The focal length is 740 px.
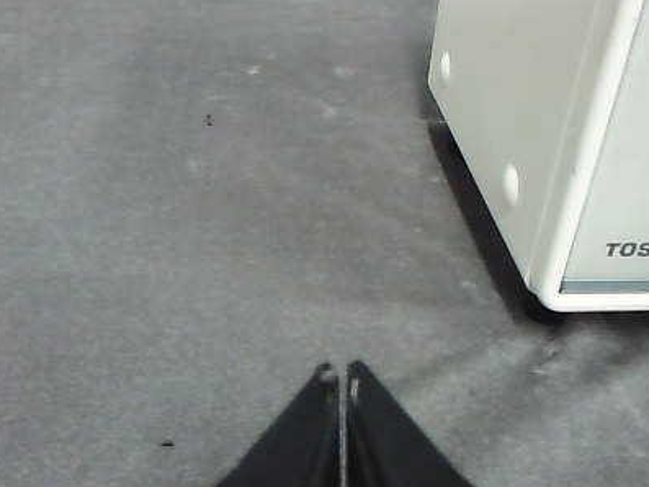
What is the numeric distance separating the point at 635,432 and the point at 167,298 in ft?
0.62

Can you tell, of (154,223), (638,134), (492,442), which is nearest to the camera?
(638,134)

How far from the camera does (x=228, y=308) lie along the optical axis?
1.033ft

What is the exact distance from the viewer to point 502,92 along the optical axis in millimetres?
314

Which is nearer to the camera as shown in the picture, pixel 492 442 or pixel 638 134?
pixel 638 134

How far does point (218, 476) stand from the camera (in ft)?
0.81

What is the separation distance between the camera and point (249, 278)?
33.2 centimetres

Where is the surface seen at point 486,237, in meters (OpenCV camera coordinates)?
(0.081, -0.003, 0.367)

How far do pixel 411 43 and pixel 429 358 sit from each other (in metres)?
0.35

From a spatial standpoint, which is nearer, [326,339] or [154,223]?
[326,339]

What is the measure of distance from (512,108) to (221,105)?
0.22 m

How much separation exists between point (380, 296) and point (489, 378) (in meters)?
0.06

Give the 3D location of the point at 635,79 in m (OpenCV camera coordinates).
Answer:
(0.098, -0.052, 0.230)

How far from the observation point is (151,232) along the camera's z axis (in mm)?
356

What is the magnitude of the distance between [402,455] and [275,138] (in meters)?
0.36

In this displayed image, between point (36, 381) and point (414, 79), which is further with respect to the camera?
point (414, 79)

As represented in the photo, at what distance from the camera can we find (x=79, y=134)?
429 millimetres

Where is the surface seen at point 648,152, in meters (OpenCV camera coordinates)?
(0.109, -0.031, 0.247)

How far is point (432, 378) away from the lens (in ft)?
0.94

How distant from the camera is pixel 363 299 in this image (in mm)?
324

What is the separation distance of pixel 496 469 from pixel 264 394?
0.283 feet

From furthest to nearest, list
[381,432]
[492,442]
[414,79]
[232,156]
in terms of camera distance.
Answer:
[414,79], [232,156], [492,442], [381,432]

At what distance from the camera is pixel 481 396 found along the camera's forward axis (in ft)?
0.93
